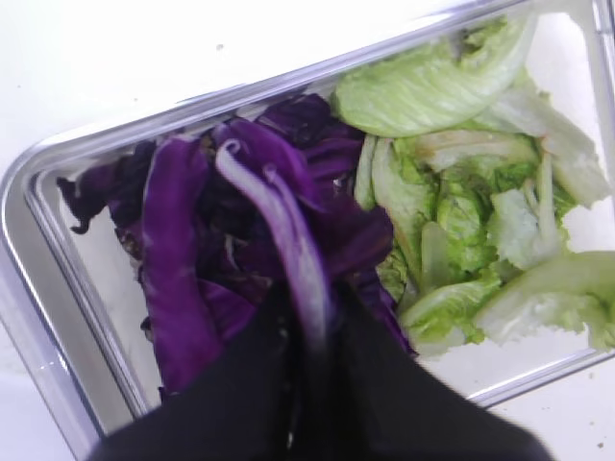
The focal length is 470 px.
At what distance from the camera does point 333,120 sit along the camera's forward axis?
0.181 m

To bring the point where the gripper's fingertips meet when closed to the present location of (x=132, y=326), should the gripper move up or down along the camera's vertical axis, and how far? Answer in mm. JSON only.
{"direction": "down", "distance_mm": 22}

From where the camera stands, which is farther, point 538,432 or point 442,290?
point 538,432

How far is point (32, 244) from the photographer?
18.3cm

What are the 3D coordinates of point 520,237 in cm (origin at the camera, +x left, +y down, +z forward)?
(-8.1, 1.1, 18.2)

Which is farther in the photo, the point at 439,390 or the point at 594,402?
the point at 594,402

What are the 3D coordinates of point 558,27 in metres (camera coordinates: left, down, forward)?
(-0.103, -0.075, 0.196)

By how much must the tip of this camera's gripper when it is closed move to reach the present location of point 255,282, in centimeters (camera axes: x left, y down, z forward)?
(2.2, 0.1, 6.1)

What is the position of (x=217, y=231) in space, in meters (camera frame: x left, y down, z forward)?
(0.034, 0.009, 0.175)

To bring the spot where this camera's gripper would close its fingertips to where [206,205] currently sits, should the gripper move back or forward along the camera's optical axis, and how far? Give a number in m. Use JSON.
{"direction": "forward", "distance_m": 0.048}

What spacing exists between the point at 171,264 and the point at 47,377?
0.087 metres

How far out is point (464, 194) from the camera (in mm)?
189

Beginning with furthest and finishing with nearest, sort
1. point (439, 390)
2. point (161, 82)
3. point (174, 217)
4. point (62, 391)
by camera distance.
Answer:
1. point (62, 391)
2. point (161, 82)
3. point (174, 217)
4. point (439, 390)

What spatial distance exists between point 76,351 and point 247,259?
0.086 m

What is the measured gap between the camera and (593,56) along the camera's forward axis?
0.201 meters

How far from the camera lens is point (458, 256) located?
195 mm

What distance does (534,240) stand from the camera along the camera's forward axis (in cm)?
18.3

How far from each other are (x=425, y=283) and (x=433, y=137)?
0.203 ft

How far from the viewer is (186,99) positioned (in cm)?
18.0

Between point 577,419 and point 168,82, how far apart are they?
0.831 ft

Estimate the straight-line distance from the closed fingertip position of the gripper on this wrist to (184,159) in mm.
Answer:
68

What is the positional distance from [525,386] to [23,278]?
0.761 ft

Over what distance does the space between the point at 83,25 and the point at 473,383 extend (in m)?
0.228

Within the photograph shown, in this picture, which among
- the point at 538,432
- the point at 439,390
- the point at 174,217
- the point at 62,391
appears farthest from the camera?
the point at 538,432

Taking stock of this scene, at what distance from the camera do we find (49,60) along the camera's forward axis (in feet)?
0.573

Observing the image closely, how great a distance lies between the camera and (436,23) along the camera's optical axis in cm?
17.5
